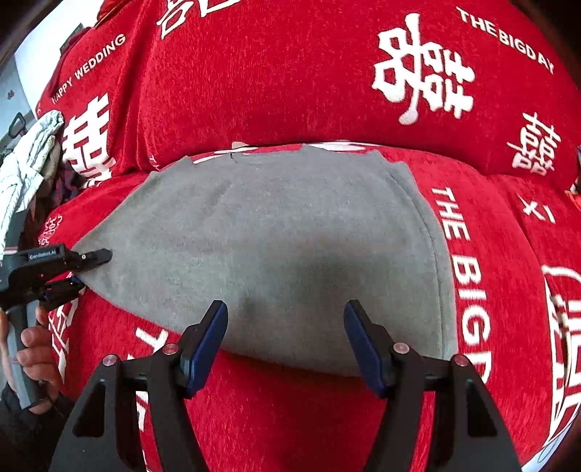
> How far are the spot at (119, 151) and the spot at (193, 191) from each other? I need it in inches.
about 16.1 in
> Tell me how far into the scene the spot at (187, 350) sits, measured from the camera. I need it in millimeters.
about 73 mm
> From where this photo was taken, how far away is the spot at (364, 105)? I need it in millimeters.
about 281 mm
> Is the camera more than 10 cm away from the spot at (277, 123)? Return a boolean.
true
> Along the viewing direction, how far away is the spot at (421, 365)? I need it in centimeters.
about 6.1 cm
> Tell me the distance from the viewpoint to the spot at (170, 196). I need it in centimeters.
about 27.5 cm
